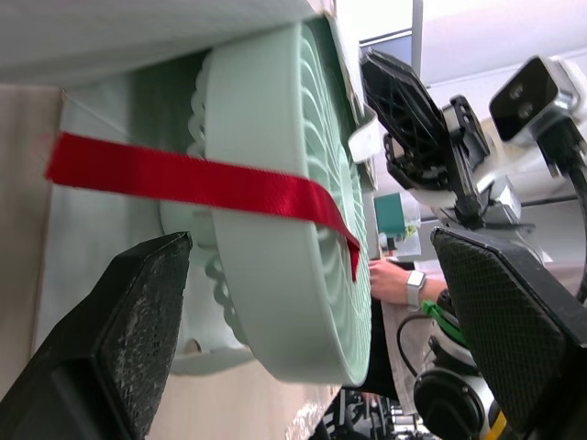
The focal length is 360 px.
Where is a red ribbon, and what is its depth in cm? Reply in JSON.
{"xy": [84, 162], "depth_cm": 7.3}
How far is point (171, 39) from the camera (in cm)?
7.9
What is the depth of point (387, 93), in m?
0.199
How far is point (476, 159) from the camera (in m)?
0.228
